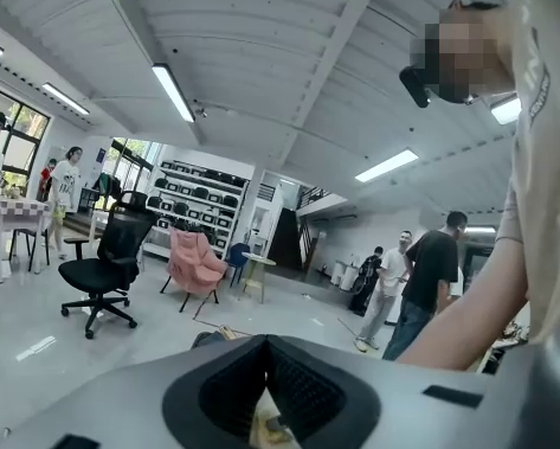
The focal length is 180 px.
Is it more than 1 m from the camera to pixel x=316, y=152?
(1) No (2) Yes
(2) Yes
How far is pixel x=124, y=332 from where the picture was taken?
(1) 0.99 m (2) 1.65 m
(1) 0.99 m
Give the depth of pixel x=230, y=113 relative to the camera.
(1) 1.40 m (2) 2.41 m (3) 4.13 m
(2) 2.41 m
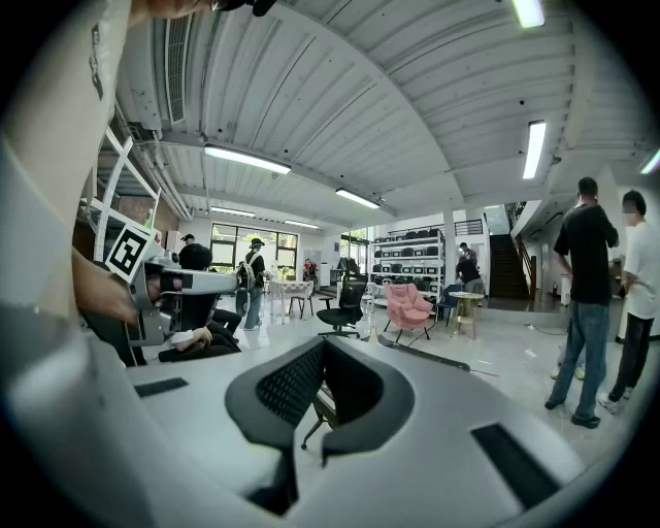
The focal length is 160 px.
Is it more than 2.8 m from the camera to pixel x=266, y=127?
(1) Yes (2) No
(2) No
How far is pixel x=276, y=156 from where the picture was taken?
(1) 10.86 m (2) 6.41 m (3) 2.23 m (4) 3.78 m
(3) 2.23 m
Give the depth of pixel x=308, y=140 relative to the camera.
(1) 1.89 m (2) 3.42 m
(1) 1.89 m
